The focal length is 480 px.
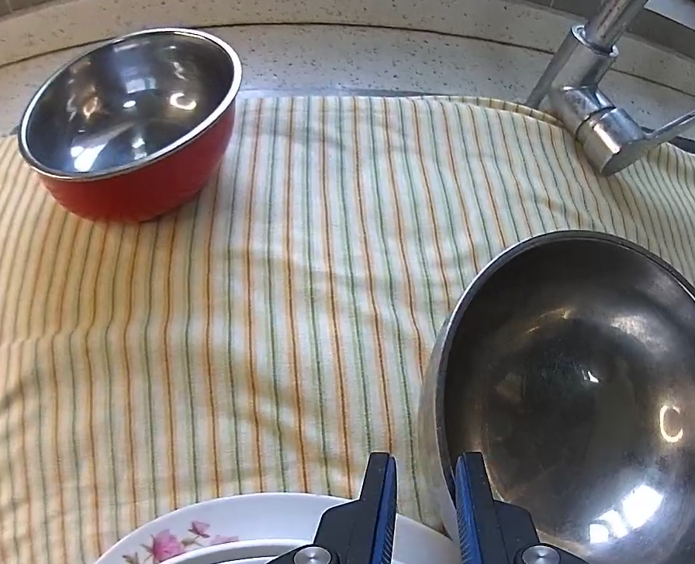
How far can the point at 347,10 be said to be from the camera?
14.21 inches

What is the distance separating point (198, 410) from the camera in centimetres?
18.7

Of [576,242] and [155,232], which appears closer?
[576,242]

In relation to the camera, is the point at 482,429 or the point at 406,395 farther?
the point at 406,395

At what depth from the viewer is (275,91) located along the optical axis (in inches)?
12.60

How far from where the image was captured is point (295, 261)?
21.9 centimetres

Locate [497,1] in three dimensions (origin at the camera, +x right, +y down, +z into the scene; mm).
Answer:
(118, -253, 355)

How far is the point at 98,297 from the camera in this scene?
202 millimetres

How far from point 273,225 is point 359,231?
0.042m

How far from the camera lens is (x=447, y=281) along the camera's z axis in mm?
229

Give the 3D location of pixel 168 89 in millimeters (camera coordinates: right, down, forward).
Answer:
(-98, -104, 231)

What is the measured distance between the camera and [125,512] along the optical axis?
0.166m

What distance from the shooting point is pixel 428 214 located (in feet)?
0.810

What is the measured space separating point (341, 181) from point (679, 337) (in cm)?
18.2

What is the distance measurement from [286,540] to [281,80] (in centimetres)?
30.5

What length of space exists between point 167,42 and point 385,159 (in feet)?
0.465

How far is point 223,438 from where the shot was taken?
0.184m

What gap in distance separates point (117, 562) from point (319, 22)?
0.399 metres

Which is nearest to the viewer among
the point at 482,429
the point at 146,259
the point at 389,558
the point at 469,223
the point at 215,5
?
the point at 389,558

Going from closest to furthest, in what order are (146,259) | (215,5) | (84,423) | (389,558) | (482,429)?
1. (389,558)
2. (482,429)
3. (84,423)
4. (146,259)
5. (215,5)

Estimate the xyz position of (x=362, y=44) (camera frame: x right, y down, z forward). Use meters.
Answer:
(0.006, -0.199, 0.366)

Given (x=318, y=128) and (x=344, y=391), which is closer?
(x=344, y=391)

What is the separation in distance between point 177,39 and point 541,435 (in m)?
0.256
